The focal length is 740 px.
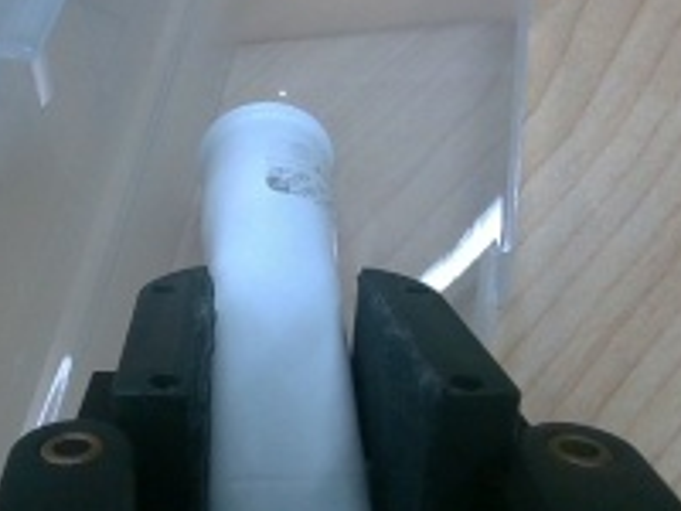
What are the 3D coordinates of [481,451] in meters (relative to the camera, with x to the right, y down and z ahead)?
(0.014, 0.020, 0.077)

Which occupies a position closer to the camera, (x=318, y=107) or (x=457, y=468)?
(x=457, y=468)

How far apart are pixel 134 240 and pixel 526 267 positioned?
0.08m

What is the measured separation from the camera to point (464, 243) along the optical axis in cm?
14.6

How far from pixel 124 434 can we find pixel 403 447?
3.0 cm

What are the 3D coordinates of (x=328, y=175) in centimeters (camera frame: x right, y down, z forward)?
(-0.3, -1.4, 13.3)

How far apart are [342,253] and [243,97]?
5.1cm

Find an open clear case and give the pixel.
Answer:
(5,243)

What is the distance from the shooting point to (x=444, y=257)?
0.476 feet

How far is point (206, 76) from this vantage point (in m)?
0.18

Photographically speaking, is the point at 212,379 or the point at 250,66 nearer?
the point at 212,379

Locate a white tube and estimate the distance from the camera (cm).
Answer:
[274, 345], 9.6 cm

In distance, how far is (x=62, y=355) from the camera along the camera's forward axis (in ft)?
0.47

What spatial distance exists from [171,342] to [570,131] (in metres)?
0.10

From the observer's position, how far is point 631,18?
16.8 cm

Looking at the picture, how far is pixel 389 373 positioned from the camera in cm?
8.8

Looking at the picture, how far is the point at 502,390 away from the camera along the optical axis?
0.250ft

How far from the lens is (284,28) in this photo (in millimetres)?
183

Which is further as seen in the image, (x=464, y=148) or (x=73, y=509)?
(x=464, y=148)
